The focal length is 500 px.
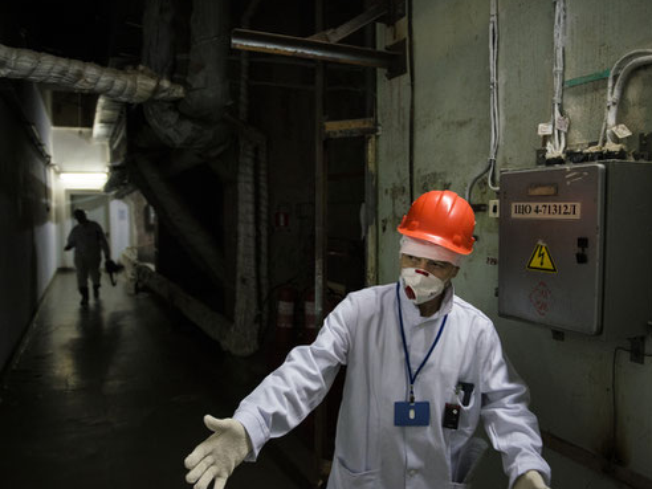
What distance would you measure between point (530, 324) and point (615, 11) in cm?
102

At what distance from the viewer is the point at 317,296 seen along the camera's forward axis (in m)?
2.81

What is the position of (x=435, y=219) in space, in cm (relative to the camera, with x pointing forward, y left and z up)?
(157, -34, 8)

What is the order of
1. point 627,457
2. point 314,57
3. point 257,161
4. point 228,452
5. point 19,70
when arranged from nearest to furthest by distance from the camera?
point 228,452, point 627,457, point 314,57, point 19,70, point 257,161

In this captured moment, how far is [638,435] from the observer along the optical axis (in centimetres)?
152

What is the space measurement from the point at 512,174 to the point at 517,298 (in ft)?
1.39

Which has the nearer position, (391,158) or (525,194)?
(525,194)

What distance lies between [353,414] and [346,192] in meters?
3.28

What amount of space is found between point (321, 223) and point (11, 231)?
165 inches

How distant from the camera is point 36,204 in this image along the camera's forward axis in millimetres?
7933

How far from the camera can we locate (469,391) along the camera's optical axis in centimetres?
155

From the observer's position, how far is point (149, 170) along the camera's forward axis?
609cm

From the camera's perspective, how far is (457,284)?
87.6 inches

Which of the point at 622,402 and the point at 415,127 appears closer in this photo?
the point at 622,402

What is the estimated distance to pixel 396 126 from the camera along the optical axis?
2.55 meters

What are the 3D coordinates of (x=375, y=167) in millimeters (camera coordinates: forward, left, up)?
(2721, -270, 419)

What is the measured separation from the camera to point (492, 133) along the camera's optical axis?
1.94 m

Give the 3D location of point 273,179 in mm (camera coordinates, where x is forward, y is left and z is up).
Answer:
(4885, 517, 639)

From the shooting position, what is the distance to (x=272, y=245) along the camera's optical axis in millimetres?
4901

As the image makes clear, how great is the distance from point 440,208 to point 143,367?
432 cm

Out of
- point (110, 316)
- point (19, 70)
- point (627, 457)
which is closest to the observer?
point (627, 457)

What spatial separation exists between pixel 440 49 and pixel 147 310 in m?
7.05
